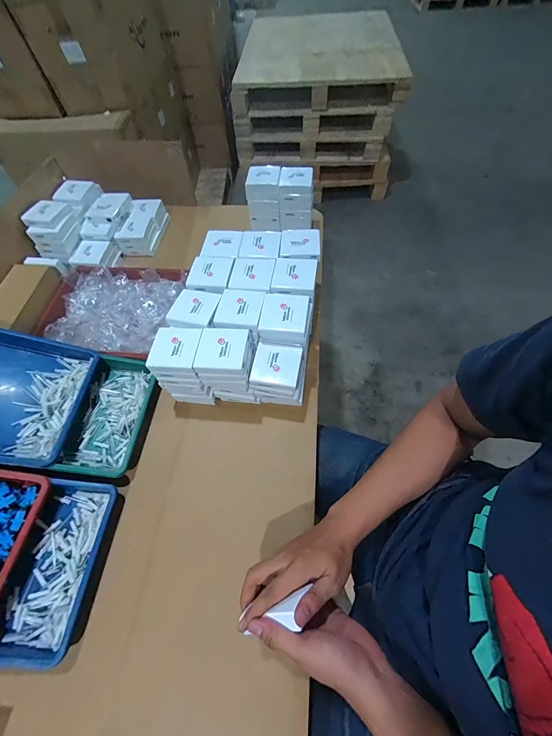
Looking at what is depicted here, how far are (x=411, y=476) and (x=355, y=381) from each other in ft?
3.570

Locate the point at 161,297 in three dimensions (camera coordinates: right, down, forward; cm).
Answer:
(-28.1, -17.1, 73.3)

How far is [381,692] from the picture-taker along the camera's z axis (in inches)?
11.74

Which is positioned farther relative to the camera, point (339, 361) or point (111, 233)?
point (339, 361)

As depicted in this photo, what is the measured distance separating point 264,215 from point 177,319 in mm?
448

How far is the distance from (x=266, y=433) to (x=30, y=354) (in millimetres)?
504

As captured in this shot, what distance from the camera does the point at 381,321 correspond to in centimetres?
157.9

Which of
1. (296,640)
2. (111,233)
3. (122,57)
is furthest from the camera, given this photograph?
(122,57)

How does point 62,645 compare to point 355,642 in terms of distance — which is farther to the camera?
point 62,645

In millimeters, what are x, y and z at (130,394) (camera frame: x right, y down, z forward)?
(-307, 57, 631)

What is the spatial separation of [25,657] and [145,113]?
1819 millimetres

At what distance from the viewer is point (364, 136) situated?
1919 mm

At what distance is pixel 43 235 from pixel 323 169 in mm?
1858

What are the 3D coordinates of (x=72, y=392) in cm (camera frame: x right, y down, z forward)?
(-40.4, 4.9, 59.5)

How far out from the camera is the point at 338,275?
1.744m

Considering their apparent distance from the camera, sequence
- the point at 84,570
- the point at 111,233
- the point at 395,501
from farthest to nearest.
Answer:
the point at 111,233
the point at 84,570
the point at 395,501

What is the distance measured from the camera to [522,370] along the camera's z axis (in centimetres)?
26.8

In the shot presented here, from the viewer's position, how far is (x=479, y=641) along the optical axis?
270 mm

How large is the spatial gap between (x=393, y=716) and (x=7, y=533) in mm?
573

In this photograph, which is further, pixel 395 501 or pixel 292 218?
pixel 292 218

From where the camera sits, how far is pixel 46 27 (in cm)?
100.1

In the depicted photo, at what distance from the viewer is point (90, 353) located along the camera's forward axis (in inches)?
24.87

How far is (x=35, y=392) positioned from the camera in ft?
1.905
